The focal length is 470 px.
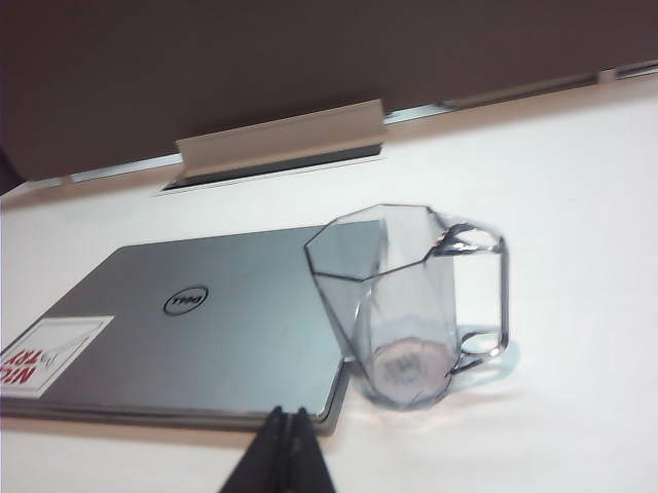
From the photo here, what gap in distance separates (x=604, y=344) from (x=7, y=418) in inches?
16.93

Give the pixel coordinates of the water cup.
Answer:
(401, 302)

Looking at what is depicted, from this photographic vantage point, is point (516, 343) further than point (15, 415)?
No

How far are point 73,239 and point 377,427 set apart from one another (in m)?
0.579

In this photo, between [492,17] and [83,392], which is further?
[492,17]

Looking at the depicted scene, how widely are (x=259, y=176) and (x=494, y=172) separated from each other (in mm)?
346

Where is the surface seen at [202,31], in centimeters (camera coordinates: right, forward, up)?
(-20.5, 72.5, 33.0)

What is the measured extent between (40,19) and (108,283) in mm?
561

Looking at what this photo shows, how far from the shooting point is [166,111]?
81.9 cm

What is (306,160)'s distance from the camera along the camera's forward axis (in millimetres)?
712

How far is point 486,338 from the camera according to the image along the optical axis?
1.015 feet

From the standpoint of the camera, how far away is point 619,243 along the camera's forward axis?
0.359m

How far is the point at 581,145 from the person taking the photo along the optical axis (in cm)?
52.1

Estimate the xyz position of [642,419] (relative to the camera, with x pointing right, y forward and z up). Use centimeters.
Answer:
(15.5, 23.7, -8.8)

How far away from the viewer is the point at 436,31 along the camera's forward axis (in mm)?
660

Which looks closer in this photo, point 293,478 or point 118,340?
point 293,478

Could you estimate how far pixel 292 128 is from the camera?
756 millimetres

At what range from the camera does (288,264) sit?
1.376 feet

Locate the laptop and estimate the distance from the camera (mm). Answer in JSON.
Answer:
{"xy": [196, 324], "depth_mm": 376}
